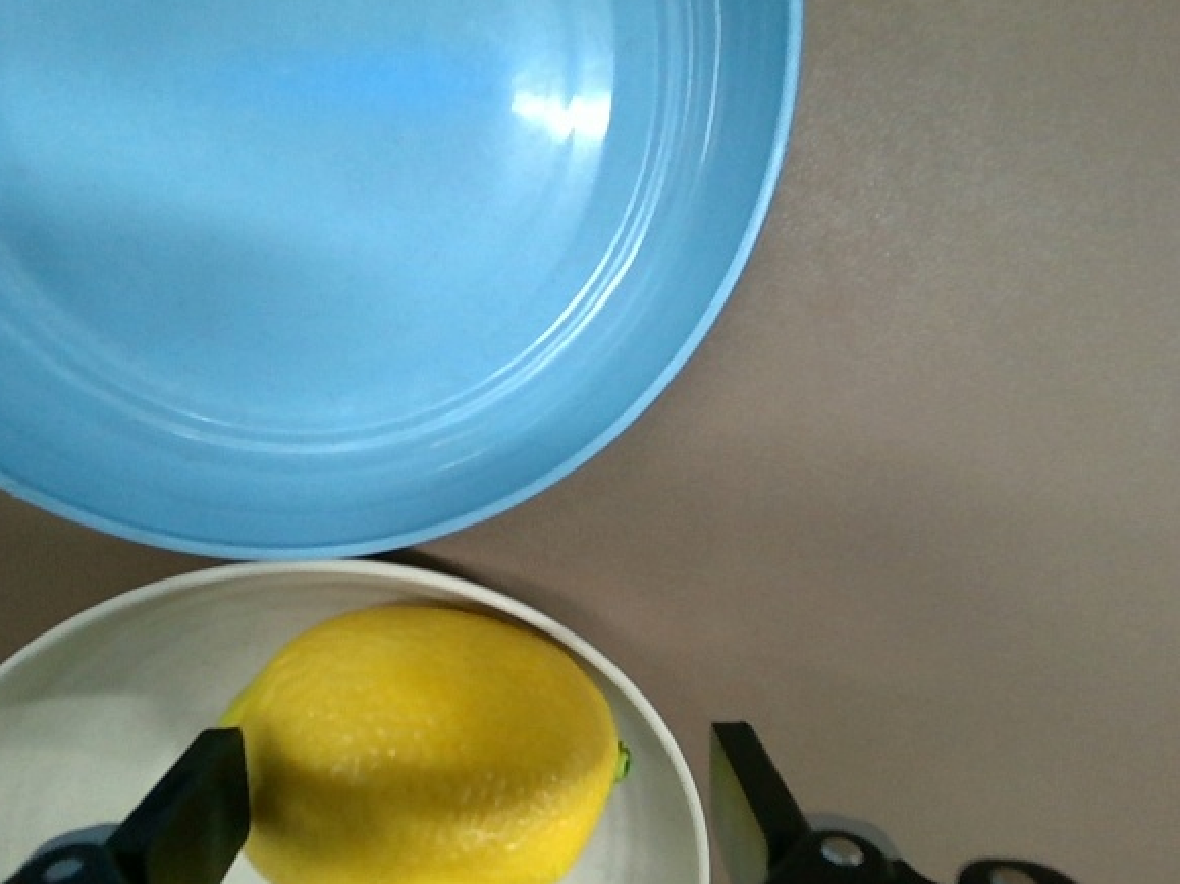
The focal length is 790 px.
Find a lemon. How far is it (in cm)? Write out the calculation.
Location: (435, 750)
Edges: (251, 790), (615, 729)
Apparent size = √((615 - 251)² + (790 - 729)²) = 369 px
True size ≈ 7.6 cm
Depth = focal length · true size / apparent size = 790 · 7.6 / 369 = 16.3 cm
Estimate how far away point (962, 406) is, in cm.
19.5
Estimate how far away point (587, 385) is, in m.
0.165
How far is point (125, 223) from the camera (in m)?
0.161
